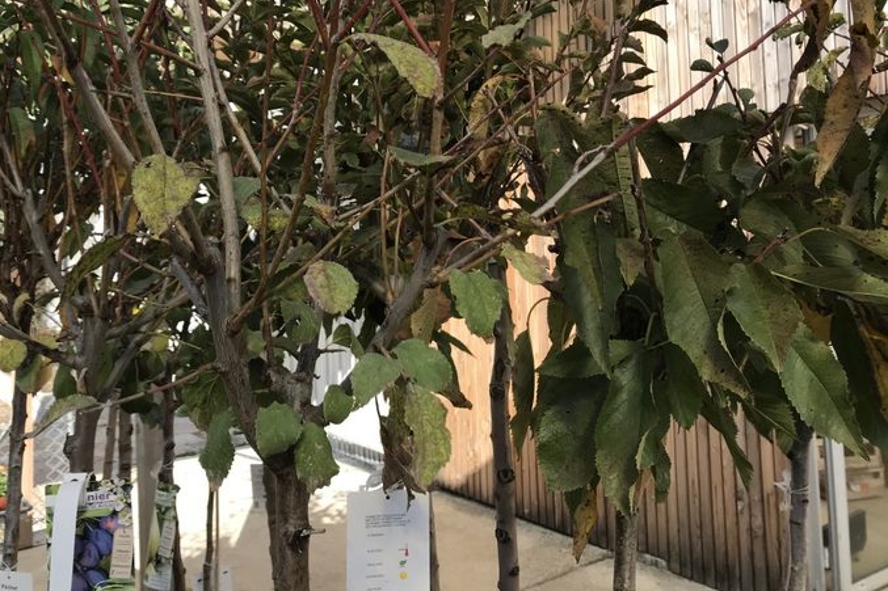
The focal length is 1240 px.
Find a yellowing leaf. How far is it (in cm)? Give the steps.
Pixel: (408, 63)
Edge pixels: (354, 34), (440, 87)
Apparent size = √((440 − 354)² + (87 − 34)²) = 101 px
True size ≈ 7.4 cm
Depth = focal length × true size / apparent size = 1240 × 7.4 / 101 = 90.9 cm
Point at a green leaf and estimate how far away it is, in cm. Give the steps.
Pixel: (697, 305)
Edge pixels: (678, 236), (718, 383)
Apparent size = √((718 − 678)² + (383 − 236)²) = 152 px
True size ≈ 12.2 cm
Depth = focal length × true size / apparent size = 1240 × 12.2 / 152 = 99.5 cm
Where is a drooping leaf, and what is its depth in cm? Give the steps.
Pixel: (623, 429)
Edge pixels: (617, 506), (634, 354)
Apparent size = √((634 − 617)² + (506 − 354)²) = 153 px
True size ≈ 12.7 cm
Depth = focal length × true size / apparent size = 1240 × 12.7 / 153 = 102.9 cm
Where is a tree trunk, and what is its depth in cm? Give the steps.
Pixel: (15, 477)
Edge pixels: (9, 568), (17, 384)
Apparent size = √((17 − 9)² + (568 − 384)²) = 184 px
True size ≈ 24.9 cm
Depth = focal length × true size / apparent size = 1240 × 24.9 / 184 = 167.8 cm
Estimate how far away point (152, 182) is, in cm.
93.3
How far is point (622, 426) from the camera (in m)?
1.029
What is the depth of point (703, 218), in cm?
110.4
